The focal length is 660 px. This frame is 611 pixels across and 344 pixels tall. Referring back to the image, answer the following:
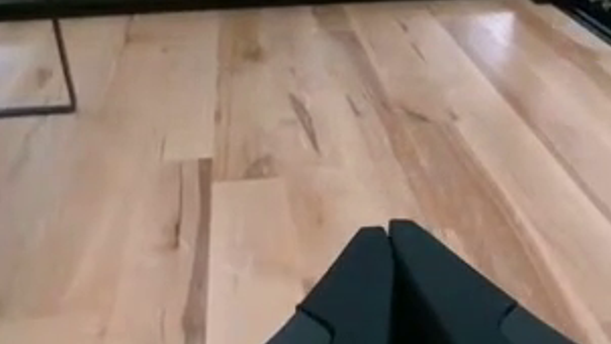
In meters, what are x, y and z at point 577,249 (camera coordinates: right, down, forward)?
(0.138, 0.039, 0.327)

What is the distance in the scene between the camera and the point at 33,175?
1.302 ft

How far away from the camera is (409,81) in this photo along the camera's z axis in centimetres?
54.8

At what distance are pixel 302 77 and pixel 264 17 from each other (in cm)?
16.8

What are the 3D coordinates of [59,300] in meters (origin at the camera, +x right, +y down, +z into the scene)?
(-0.112, 0.058, 0.307)

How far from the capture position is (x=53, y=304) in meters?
0.306

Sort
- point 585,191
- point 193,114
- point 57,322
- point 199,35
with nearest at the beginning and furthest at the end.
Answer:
1. point 57,322
2. point 585,191
3. point 193,114
4. point 199,35

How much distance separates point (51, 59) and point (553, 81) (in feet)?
1.496

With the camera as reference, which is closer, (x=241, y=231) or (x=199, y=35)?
(x=241, y=231)

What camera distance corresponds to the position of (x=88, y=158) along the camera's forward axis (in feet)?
1.347

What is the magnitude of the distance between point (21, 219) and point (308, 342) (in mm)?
331

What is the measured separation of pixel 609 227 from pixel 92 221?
0.276 metres

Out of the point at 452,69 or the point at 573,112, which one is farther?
the point at 452,69

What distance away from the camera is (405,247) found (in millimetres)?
92

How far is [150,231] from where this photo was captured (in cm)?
34.8

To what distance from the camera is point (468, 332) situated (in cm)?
6.7

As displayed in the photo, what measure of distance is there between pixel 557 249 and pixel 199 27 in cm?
46.5

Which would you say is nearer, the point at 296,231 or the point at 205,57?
the point at 296,231

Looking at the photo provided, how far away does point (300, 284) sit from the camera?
1.027 feet

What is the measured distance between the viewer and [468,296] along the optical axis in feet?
0.248

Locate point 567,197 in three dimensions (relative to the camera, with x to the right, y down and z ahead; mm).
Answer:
(148, 14, 366)

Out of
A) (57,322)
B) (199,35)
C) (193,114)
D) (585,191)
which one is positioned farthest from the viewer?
(199,35)

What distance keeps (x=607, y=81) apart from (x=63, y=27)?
543 millimetres
